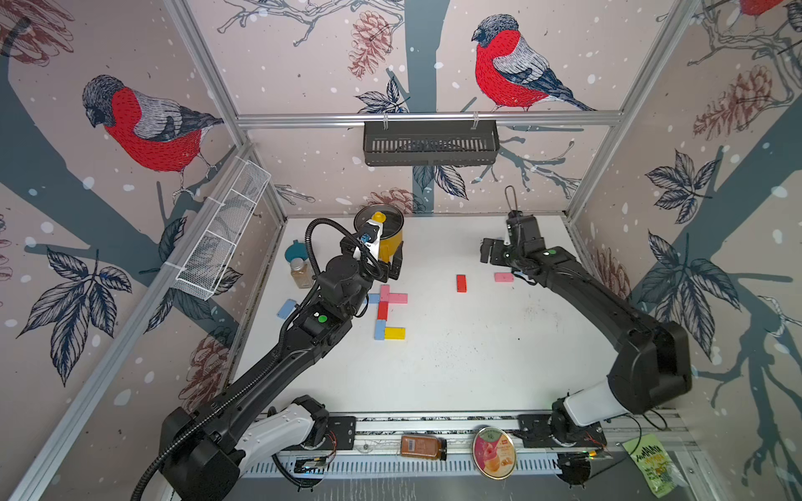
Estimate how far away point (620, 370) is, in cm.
45.9
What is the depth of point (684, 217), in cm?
71.2
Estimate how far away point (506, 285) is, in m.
1.019
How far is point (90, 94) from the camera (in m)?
0.552
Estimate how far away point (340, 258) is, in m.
0.545
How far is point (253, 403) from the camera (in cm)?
43.3
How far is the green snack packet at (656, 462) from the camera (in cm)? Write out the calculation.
Real span ≈ 8.8 cm
Opposite edges: (640, 472), (671, 453)
Span in pixels = √((671 - 640)² + (472 - 453)²) = 36 px
Focal length ≈ 300 px
Distance from the camera = focal length · real span / span in pixels = 300 · 8.8 / 36 = 73.3 cm
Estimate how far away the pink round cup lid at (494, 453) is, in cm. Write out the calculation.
Real span ≈ 10.2 cm
Opposite edges: (471, 453), (516, 453)
Span in pixels = 516 - 471 = 45 px
Distance from the camera = focal length · real span / span in pixels = 300 · 10.2 / 45 = 68.0 cm
